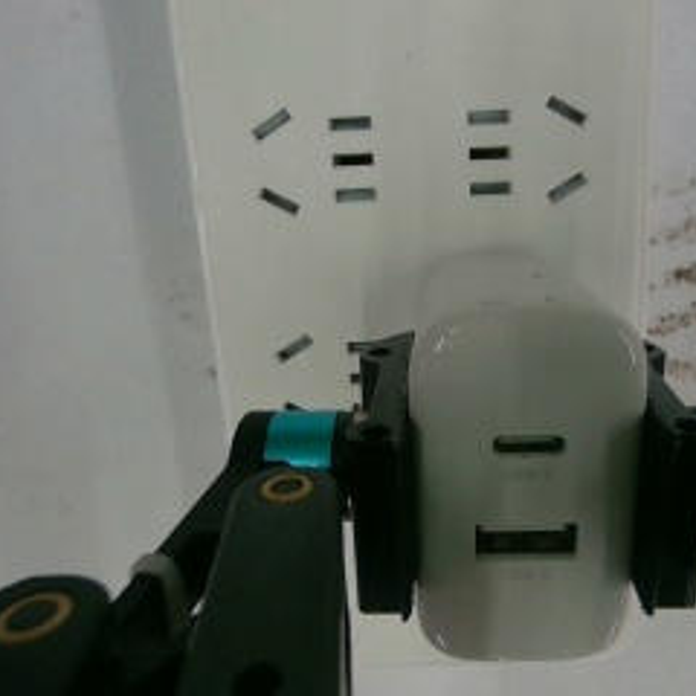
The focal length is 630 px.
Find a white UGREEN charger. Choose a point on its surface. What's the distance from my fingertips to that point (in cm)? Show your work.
Where the fingertips would meet: pixel (489, 395), depth ~ 11.2 cm
White UGREEN charger: pixel (529, 361), depth ~ 8.1 cm
Ahead = object depth - fingertip depth = 8.1 - 11.2 = -3.1 cm
Right of the fingertips ~ 0.3 cm
Down from the fingertips ~ -0.7 cm
Distance = sqrt(ahead**2 + right**2 + down**2) = sqrt((-3.1)**2 + 0.3**2 + (-0.7)**2) = 3.2 cm
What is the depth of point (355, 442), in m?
0.078
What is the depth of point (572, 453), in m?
0.083
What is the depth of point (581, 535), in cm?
8.6
